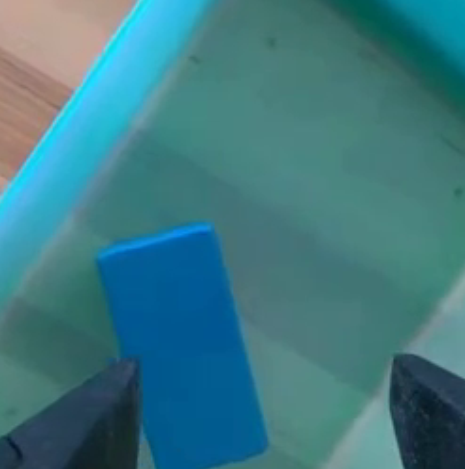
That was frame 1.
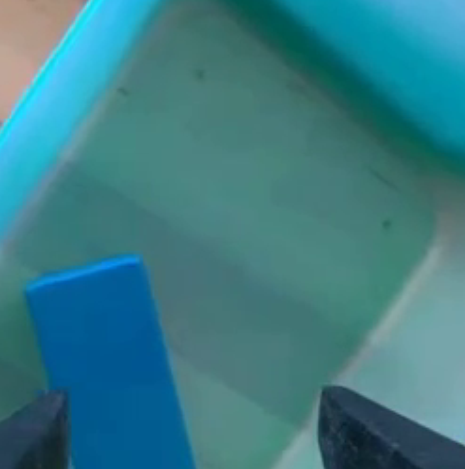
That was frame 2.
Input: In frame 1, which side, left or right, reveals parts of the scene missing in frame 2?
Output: left
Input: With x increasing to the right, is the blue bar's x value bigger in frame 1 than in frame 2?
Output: yes
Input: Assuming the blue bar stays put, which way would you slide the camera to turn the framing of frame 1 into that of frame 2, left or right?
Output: right
